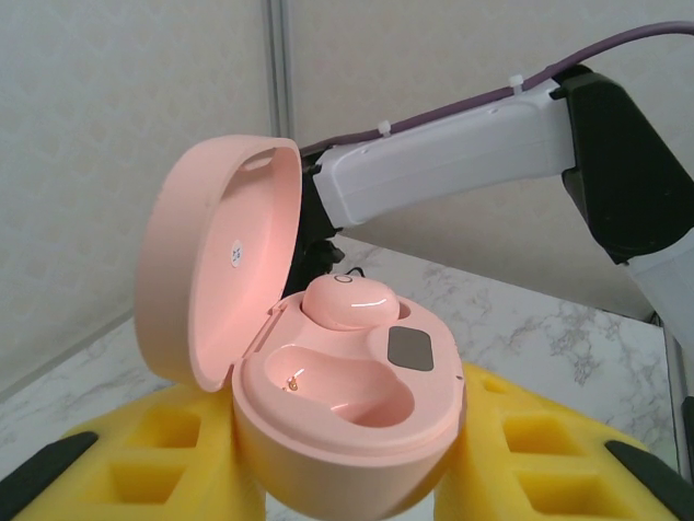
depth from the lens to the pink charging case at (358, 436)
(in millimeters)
Approximately 57 mm
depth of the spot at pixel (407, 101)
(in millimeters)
Approximately 737 mm
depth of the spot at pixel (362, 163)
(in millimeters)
Approximately 315 mm
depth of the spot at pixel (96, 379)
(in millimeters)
Approximately 537 mm
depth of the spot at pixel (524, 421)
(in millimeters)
Approximately 66 mm
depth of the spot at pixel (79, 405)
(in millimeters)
Approximately 502 mm
